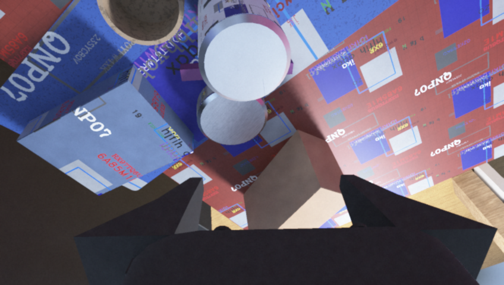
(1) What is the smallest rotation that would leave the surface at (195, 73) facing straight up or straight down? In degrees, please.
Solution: about 0 deg
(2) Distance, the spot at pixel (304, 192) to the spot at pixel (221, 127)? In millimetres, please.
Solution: about 130 mm
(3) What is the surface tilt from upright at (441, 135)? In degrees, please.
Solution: about 90 deg
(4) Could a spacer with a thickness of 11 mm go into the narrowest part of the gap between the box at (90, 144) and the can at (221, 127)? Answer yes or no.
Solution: yes
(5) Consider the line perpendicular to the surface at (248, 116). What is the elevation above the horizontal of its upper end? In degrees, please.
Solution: about 90 deg
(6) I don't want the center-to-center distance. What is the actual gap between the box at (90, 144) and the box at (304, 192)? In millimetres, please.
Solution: about 130 mm
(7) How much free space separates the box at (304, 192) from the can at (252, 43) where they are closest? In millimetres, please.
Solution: about 157 mm
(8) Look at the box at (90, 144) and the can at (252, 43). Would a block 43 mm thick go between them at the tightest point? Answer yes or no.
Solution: yes
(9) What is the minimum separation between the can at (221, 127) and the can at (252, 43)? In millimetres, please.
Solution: about 41 mm
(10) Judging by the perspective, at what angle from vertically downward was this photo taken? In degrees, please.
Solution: about 43 deg
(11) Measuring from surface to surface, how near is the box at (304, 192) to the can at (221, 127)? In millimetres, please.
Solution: about 65 mm
